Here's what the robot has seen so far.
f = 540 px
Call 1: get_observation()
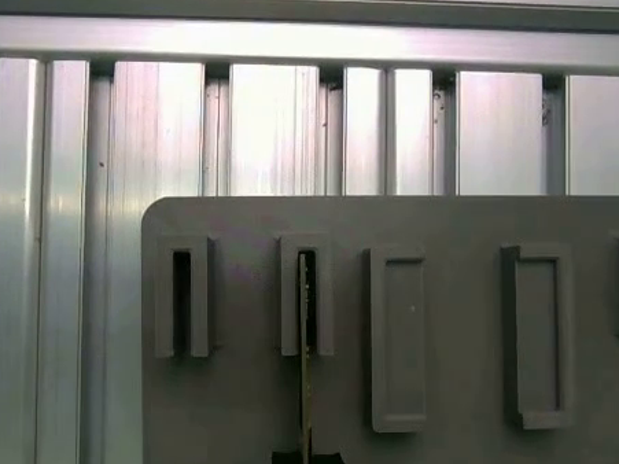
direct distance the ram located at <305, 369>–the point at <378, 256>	42mm.
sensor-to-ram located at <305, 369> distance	158mm.
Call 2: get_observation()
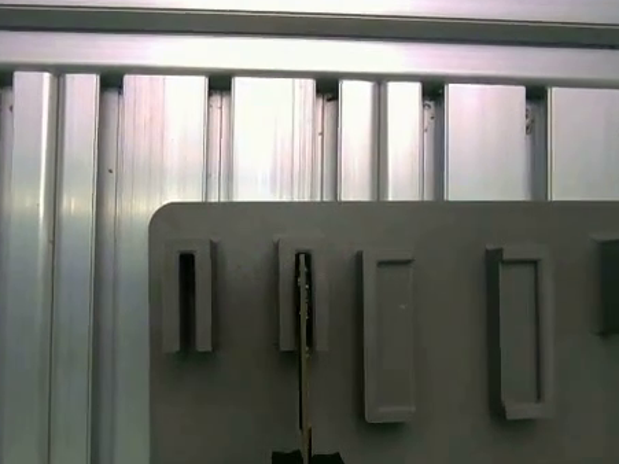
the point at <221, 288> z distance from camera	186mm.
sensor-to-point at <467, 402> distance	191mm.
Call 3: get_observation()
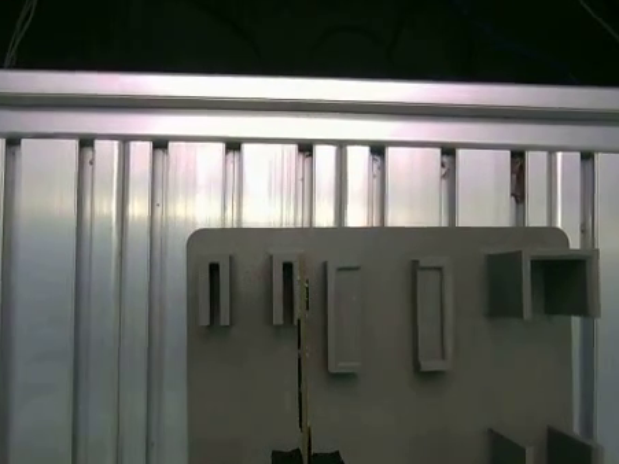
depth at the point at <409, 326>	290mm.
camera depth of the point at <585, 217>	320mm.
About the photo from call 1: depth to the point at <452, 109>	199mm.
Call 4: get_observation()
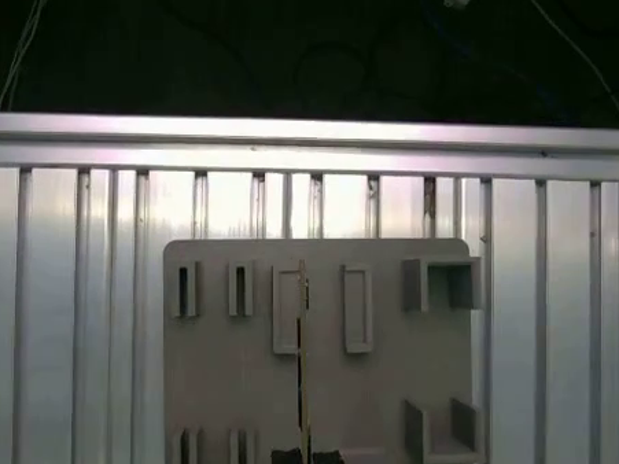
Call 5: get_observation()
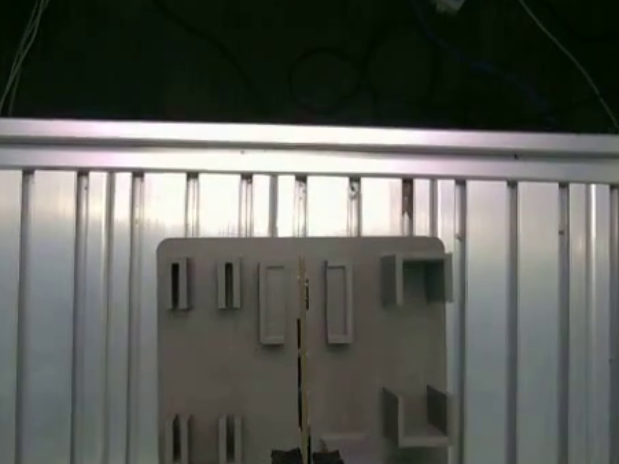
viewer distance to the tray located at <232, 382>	376mm.
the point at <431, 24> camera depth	1306mm.
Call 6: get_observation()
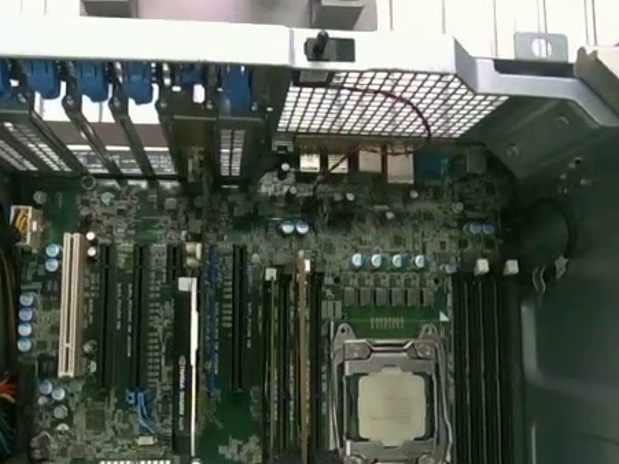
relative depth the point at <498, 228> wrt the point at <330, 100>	96mm.
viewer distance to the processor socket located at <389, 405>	337mm.
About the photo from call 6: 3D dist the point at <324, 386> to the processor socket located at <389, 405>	42mm.
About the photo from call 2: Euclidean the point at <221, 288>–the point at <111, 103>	82mm.
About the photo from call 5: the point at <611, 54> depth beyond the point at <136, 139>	963mm.
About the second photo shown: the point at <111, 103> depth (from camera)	201mm.
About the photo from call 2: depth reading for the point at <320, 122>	207mm.
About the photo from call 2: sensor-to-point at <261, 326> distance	186mm.
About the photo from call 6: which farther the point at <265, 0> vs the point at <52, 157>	The point at <265, 0>.
